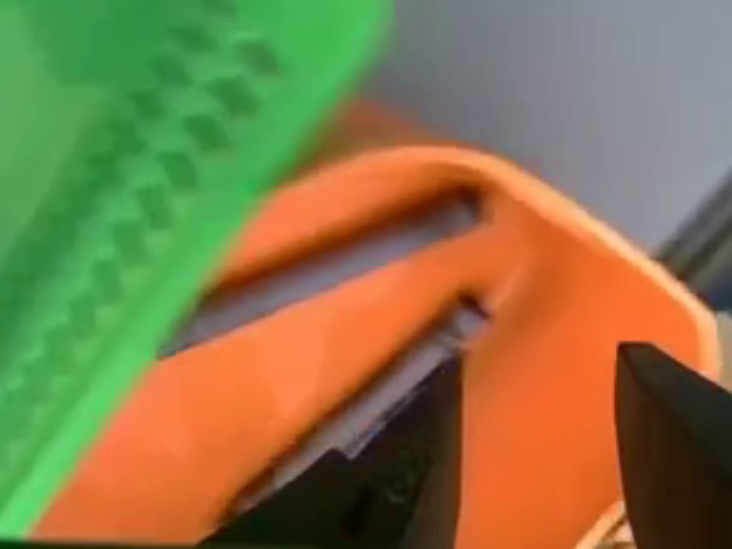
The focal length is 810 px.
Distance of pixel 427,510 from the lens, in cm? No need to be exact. 6
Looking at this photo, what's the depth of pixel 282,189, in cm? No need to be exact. 11
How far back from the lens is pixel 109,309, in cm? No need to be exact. 12
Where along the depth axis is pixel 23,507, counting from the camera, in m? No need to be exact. 0.12
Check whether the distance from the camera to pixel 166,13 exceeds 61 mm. Yep
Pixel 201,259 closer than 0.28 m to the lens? Yep
